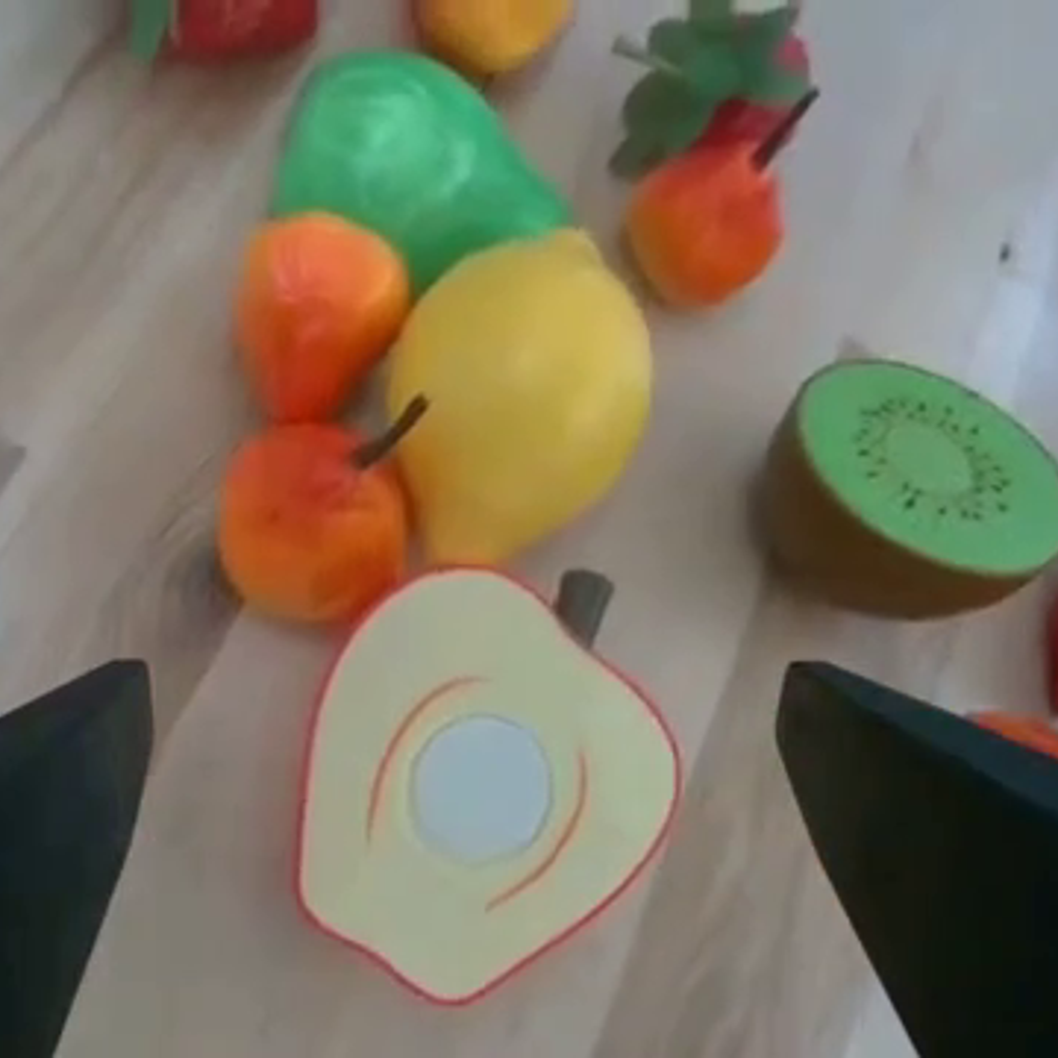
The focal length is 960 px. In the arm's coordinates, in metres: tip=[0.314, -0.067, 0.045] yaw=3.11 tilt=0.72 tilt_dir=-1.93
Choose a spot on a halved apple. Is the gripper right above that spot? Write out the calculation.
Halved apple: pixel (492, 753)
Going straight down, the gripper lands at: (425, 729)
Offset right in the picture ≈ 0.010 m
Offset up in the picture ≈ -0.004 m
Picture right, in the arm's axes = (cos(yaw), sin(yaw)) = (cos(3.11), sin(3.11)) = (-1.000, 0.032)
Picture up, in the arm's axes = (-sin(yaw), cos(yaw)) = (-0.032, -1.000)
Move = offset right × picture right + offset up × picture up = 0.010 × (-1.000, 0.032) + (-0.004) × (-0.032, -1.000) = (-0.010, 0.004) m
Target = tip + move = (0.314, -0.067) + (-0.010, 0.004) = (0.304, -0.063) m
Length of the move = √((-0.010)² + 0.004²) = 0.011 m
Lined up (within 0.02 m)? 0.011 < 0.02, so yes
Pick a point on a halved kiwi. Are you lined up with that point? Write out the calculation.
Halved kiwi: pixel (915, 509)
Going straight down, the gripper lands at: (425, 729)
Offset right in the picture ≈ 0.086 m
Offset up in the picture ≈ 0.039 m
Picture right, in the arm's axes = (cos(yaw), sin(yaw)) = (cos(3.11), sin(3.11)) = (-1.000, 0.032)
Picture up, in the arm's axes = (-sin(yaw), cos(yaw)) = (-0.032, -1.000)
Move = offset right × picture right + offset up × picture up = 0.086 × (-1.000, 0.032) + 0.039 × (-0.032, -1.000) = (-0.087, -0.036) m
Target = tip + move = (0.314, -0.067) + (-0.087, -0.036) = (0.227, -0.103) m
Length of the move = √((-0.087)² + (-0.036)²) = 0.094 m
Lined up (within 0.02 m)? 0.094 ≥ 0.02, so no
